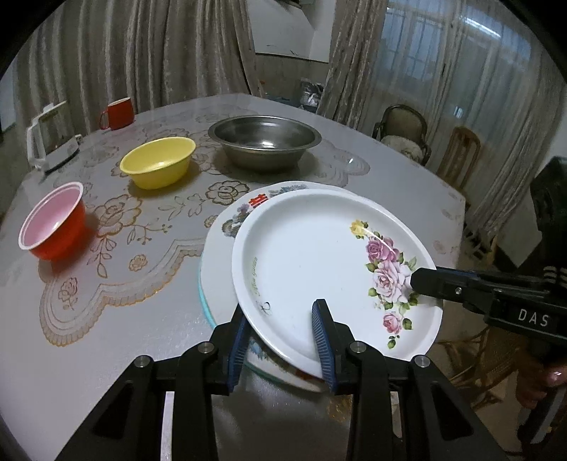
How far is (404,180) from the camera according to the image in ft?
1.215

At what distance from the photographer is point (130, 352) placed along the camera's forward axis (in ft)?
0.410

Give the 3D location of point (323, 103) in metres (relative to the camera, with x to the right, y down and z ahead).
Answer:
(0.475, -1.688, 2.106)

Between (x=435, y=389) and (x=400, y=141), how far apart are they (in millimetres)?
2115

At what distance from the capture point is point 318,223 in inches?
6.80

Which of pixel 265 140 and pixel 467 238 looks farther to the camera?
pixel 467 238

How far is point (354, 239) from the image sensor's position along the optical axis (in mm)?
171

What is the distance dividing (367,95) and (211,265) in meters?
2.568

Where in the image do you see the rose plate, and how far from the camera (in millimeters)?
(319,255), 158 millimeters

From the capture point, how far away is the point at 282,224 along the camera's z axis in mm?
162

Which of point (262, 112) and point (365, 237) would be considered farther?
point (262, 112)

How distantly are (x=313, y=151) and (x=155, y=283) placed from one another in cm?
34.8

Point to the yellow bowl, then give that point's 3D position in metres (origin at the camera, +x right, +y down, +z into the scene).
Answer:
[160, 161], at (-0.197, -0.139, 0.292)

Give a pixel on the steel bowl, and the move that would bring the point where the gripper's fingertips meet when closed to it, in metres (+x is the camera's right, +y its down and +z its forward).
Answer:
[264, 142], offset (-0.032, -0.225, 0.229)

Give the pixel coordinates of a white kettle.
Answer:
[50,138]

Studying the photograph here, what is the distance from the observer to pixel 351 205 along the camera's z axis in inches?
6.98

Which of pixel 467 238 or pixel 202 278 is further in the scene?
pixel 467 238

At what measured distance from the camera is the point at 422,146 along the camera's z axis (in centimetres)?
154.3

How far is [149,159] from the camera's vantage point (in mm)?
279

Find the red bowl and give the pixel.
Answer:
(53, 220)

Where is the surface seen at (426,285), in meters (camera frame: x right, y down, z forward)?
(0.100, 0.026, 0.126)

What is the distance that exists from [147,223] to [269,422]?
9.03 inches

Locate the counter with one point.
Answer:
(89, 355)
